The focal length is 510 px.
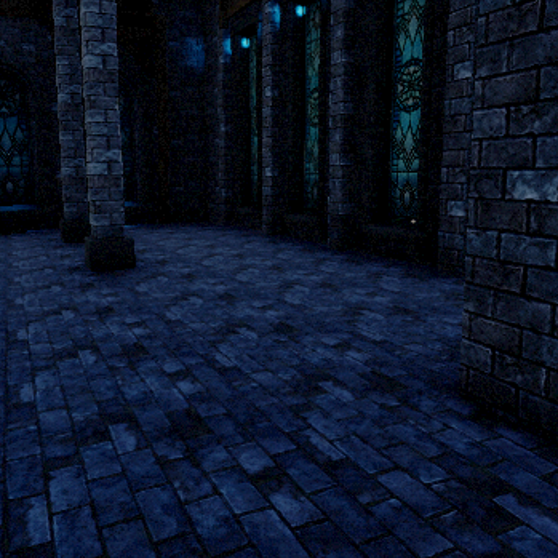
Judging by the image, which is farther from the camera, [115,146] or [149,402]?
[115,146]

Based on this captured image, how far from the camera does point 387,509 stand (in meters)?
2.44

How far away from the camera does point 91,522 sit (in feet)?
7.47

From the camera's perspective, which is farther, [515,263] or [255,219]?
[255,219]

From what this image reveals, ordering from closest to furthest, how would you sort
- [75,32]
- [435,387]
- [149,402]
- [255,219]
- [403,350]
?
1. [149,402]
2. [435,387]
3. [403,350]
4. [75,32]
5. [255,219]

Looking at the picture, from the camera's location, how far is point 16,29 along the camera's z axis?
13.3 m

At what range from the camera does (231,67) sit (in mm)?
14690

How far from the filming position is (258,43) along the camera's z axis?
12888mm

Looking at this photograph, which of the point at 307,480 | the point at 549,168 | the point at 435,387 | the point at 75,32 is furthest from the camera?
the point at 75,32

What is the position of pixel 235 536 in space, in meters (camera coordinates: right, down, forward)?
(-0.19, 1.08, 2.22)

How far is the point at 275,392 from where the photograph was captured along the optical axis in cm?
366

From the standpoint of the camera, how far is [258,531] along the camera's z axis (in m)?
2.26

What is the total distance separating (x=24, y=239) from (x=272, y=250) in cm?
648

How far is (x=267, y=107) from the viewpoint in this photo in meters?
12.4

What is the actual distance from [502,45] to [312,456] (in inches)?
103

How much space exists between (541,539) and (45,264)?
8364mm

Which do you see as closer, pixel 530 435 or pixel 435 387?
pixel 530 435

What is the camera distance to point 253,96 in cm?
1413

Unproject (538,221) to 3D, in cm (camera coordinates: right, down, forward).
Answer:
(146, -34, 300)

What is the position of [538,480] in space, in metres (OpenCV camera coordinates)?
(1.27, 0.99, 2.70)

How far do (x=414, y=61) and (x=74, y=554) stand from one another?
879 cm

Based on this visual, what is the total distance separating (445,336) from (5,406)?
375 centimetres

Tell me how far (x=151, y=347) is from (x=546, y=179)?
329 cm
